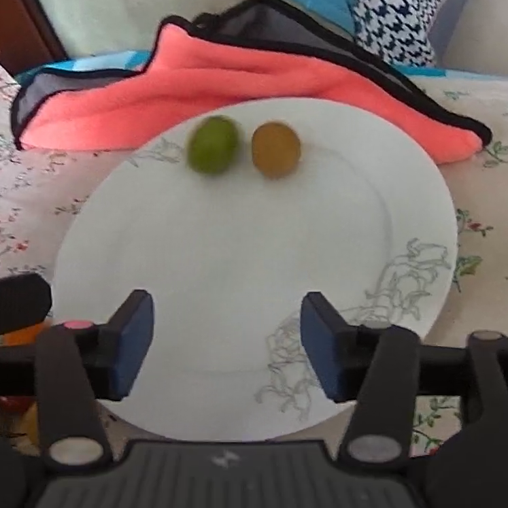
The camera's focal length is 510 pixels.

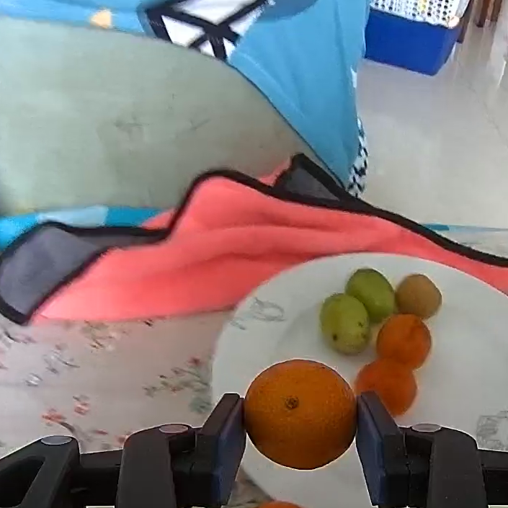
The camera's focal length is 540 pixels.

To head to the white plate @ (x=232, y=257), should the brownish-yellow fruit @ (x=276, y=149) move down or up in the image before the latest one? down
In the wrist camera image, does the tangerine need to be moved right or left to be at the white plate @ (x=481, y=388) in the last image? right
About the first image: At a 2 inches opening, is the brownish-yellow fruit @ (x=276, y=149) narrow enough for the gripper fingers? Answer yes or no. Yes
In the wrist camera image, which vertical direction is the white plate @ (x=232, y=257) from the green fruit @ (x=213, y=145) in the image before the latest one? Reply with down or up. down
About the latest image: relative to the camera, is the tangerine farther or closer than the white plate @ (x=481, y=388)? closer
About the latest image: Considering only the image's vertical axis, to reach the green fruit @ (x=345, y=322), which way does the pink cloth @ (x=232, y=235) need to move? down
